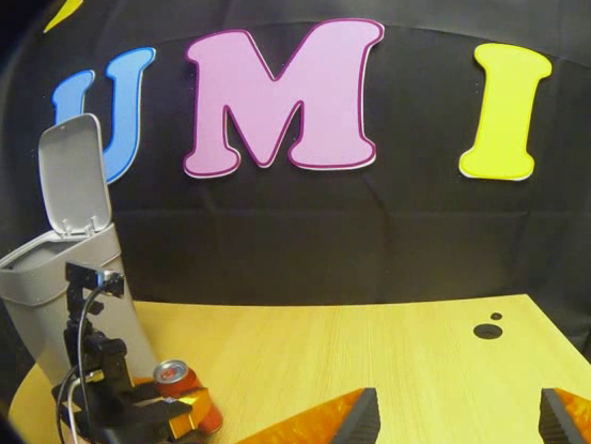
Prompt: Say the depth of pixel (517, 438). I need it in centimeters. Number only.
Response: 27.2

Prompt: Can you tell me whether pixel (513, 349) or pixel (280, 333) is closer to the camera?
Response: pixel (513, 349)

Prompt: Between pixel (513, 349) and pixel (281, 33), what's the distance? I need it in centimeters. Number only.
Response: 74.7

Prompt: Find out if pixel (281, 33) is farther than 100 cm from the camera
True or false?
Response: false

